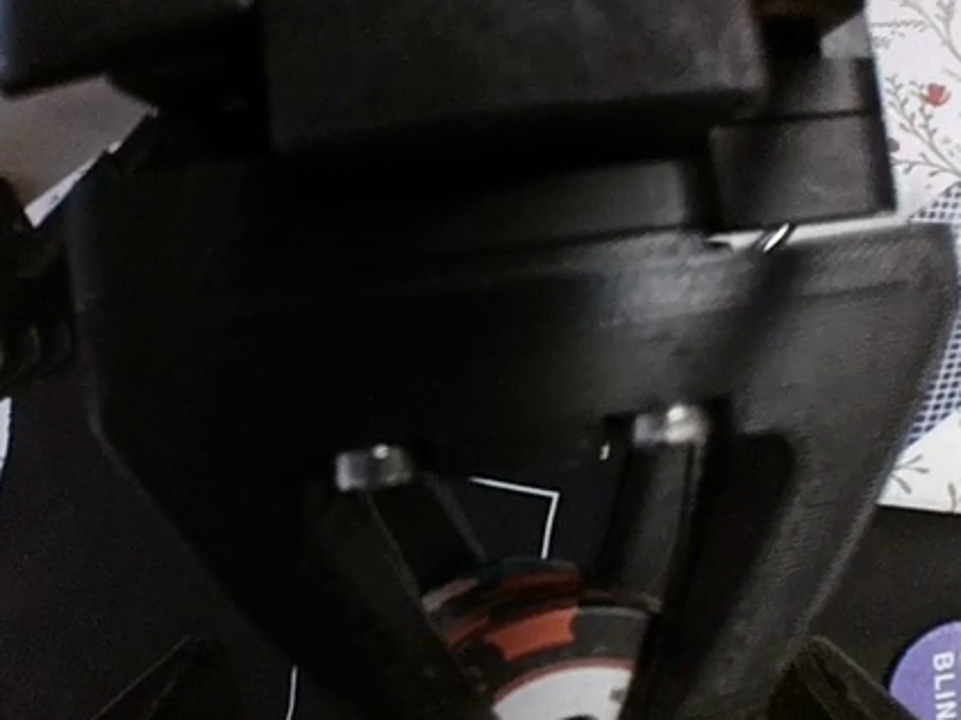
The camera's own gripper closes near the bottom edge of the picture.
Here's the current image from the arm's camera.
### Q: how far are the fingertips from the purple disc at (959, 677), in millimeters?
Around 185 mm to the purple disc at (959, 677).

